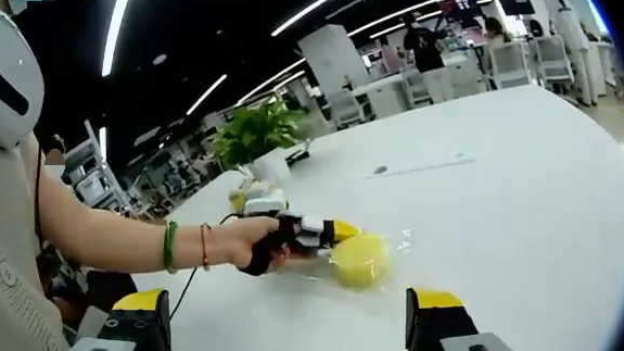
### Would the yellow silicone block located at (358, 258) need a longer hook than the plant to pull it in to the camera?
No.

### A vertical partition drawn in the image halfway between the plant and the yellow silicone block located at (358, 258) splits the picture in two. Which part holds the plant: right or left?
Left.

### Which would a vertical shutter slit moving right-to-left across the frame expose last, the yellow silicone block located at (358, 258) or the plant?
The plant.

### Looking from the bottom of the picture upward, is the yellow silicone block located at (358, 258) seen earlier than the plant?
Yes.

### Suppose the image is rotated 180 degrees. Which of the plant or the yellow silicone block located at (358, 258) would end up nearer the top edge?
The yellow silicone block.

